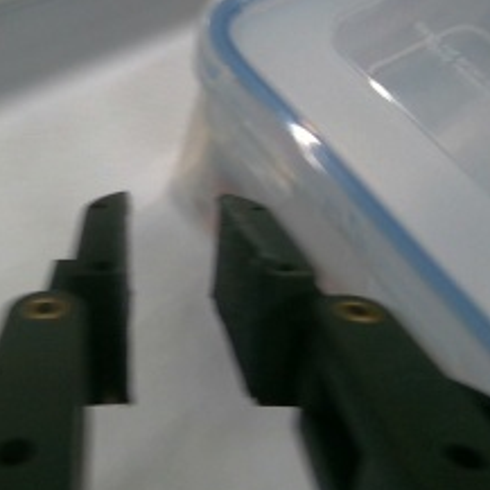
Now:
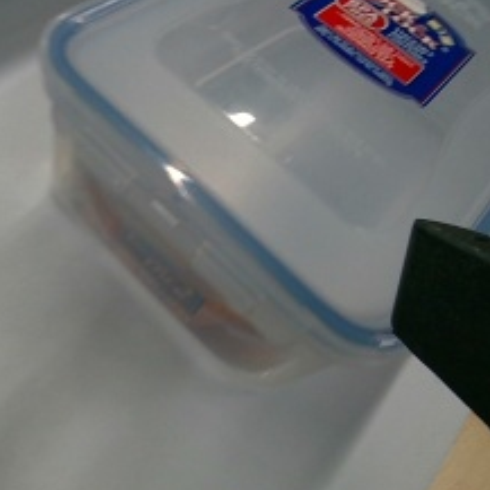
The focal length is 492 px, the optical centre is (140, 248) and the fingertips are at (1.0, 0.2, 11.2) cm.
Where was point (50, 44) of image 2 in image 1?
[211, 22]
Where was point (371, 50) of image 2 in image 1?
out of view
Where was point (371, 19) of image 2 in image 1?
out of view
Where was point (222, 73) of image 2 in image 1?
[408, 66]
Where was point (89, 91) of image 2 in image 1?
[251, 76]
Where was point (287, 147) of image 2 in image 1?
[477, 154]
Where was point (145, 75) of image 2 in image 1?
[317, 65]
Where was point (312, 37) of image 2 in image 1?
out of view
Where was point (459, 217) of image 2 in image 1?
out of view
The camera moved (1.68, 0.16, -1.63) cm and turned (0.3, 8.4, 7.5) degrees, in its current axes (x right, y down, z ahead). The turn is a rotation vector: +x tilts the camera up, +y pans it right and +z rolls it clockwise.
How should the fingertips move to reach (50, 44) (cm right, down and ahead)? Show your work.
In image 1: (211, 22)
Lens distortion: small
With the camera's turn undone = (211, 22) rotated by (-0.3, -8.4, -7.5) degrees = (109, 24)
Disparity in x = 109 - 50 = 59 px
Pixels from centre = 109 - 140 = -31 px
Depth = (focal length * move right - pixels from centre * move ahead) / disparity = (492 * 1.68 - (-31) * (-1.63)) / 59 = (826.56 - 50.53) / 59 = 776.03 / 59 = 13.2 cm
Right of the camera = (x - centre x) * depth / focal length = (50 - 140) * 13.2 / 492 = -2.4 cm
Down from the camera = (y - centre y) * depth / focal length = (44 - 248) * 13.2 / 492 = -5.5 cm
Offset = (right, down, depth) - fingertips = (-2.4, -5.5, 13.2) - (1.0, 0.2, 11.2) = (-3.4, -5.7, 2.0) cm
Between the fingers? no
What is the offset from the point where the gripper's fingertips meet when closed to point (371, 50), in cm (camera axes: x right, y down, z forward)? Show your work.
In image 1: out of view, so can't triangulate
Estimated depth ≈ 15.1 cm
Right of the camera = (x - centre x) * depth / focal length = (371 - 140) * 15.1 / 492 = 7.1 cm
Down from the camera = (y - centre y) * depth / focal length = (50 - 248) * 15.1 / 492 = -6.1 cm
Offset = (right, down, depth) - fingertips = (7.1, -6.1, 15.1) - (1.0, 0.2, 11.2) = (6.1, -6.3, 3.9) cm
Between the fingers? no
